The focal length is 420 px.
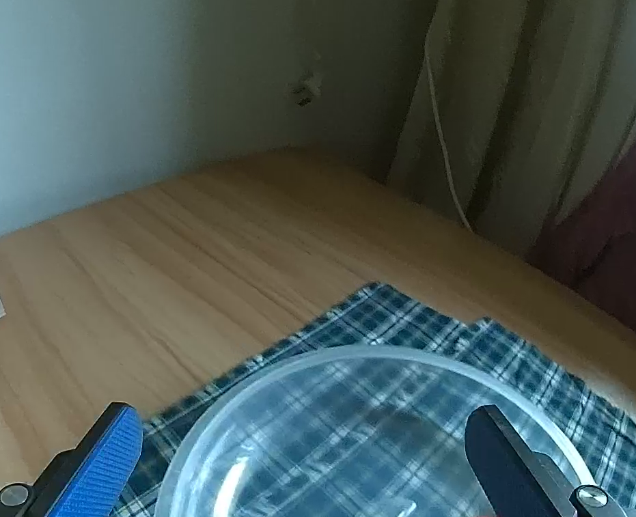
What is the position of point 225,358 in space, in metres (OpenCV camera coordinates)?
(-0.059, 0.064, 0.260)

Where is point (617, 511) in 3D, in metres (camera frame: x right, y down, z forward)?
(0.059, 0.047, 0.055)

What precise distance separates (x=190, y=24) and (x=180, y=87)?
0.07m

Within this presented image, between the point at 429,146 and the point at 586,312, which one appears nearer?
the point at 586,312

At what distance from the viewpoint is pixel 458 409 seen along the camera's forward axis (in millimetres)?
251

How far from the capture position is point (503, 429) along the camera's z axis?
0.297ft

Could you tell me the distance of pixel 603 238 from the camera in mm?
453

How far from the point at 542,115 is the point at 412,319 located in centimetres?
42.0

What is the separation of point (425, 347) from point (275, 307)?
11.5 centimetres

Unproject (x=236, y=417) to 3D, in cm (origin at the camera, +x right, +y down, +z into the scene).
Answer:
(-4.0, 7.8, 19.3)

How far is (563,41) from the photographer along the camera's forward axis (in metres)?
0.47

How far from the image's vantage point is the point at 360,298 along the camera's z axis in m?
0.33

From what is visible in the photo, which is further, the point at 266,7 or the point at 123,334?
the point at 266,7

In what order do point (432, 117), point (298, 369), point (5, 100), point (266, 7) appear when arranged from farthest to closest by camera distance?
point (432, 117), point (266, 7), point (5, 100), point (298, 369)

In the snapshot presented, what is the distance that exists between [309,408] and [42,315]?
0.662ft

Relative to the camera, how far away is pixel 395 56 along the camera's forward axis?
622 mm

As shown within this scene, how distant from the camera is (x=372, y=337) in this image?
0.982 feet

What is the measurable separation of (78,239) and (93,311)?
0.346ft

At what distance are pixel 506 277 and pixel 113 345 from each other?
368 mm

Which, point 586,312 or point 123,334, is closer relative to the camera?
point 123,334

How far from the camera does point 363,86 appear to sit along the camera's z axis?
61.2 cm

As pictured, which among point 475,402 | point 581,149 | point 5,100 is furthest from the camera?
point 581,149

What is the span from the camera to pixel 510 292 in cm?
38.2
